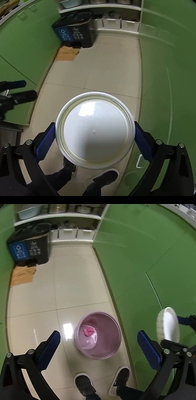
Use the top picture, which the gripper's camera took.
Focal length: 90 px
| deeper of the surface at column 71, row 124 and the surface at column 129, row 35 | The surface at column 129, row 35. |
| farthest of the white disposable bowl at column 95, row 131 and the surface at column 116, row 68 | The surface at column 116, row 68. |
| estimated 3D distance, the white disposable bowl at column 95, row 131 to the surface at column 144, row 153 | 5.9 cm. |
| the surface at column 109, row 121 to the surface at column 144, row 153 depth separation | 3.3 cm. |
| farther-by the surface at column 129, row 34 vs the surface at column 120, row 106 | 77.1 cm. |
